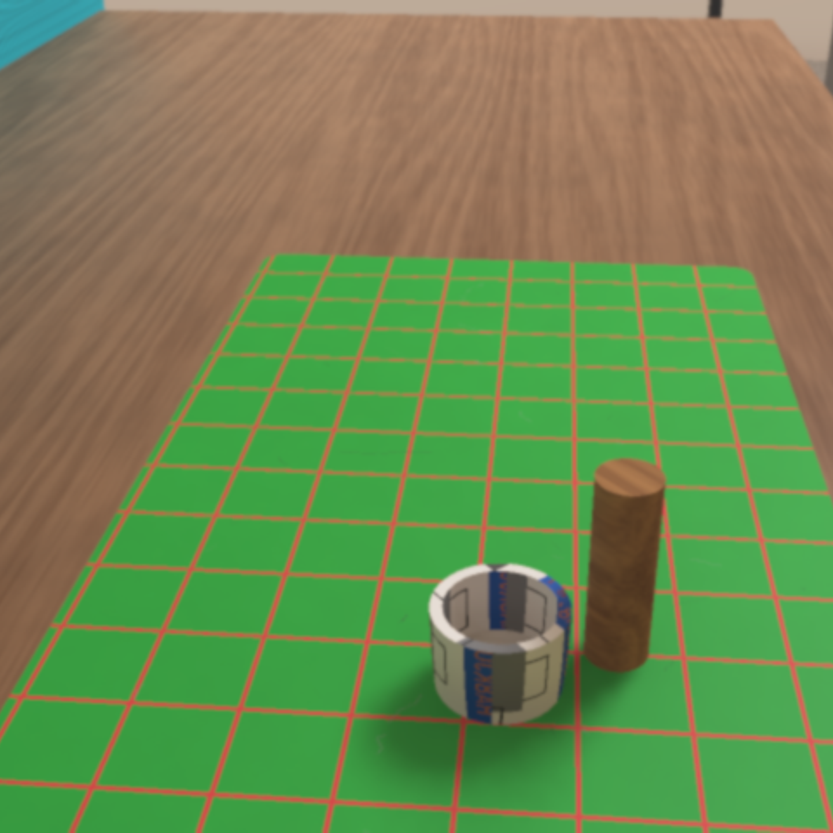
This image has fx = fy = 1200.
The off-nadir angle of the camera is 61°.
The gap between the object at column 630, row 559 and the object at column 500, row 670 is 0.9 cm.
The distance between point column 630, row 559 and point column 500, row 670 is 5.5 cm.
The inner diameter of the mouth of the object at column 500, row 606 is 3.8 cm.
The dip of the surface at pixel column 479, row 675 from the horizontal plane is 88°.
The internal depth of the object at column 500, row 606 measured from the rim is 2.5 cm.
